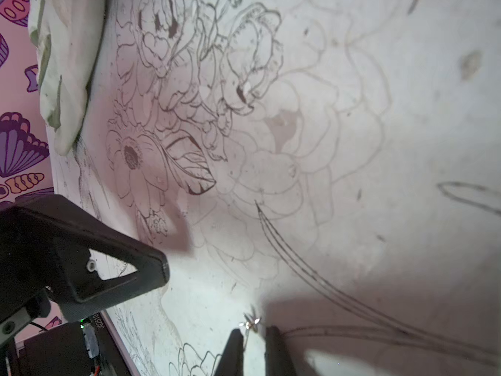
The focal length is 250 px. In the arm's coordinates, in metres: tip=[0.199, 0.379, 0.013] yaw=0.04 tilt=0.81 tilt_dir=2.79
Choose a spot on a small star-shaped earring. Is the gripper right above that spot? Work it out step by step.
Small star-shaped earring: pixel (253, 322)
Spot straight below the gripper: (267, 334)
Gap right in the image ~ -0.008 m
Gap up in the image ~ 0.001 m
Image right, in the arm's axes = (cos(yaw), sin(yaw)) = (cos(0.04), sin(0.04)) = (0.999, 0.040)
Image up, in the arm's axes = (-sin(yaw), cos(yaw)) = (-0.040, 0.999)
Move = gap right * image right + gap up * image up = -0.008 * (0.999, 0.040) + 0.001 * (-0.040, 0.999) = (-0.008, 0.001) m
Target = tip + move = (0.199, 0.379) + (-0.008, 0.001) = (0.191, 0.380) m
Length of the move = sqrt((-0.008)**2 + 0.001**2) = 0.008 m
Lined up (within 0.02 m)? 0.008 < 0.02, so yes
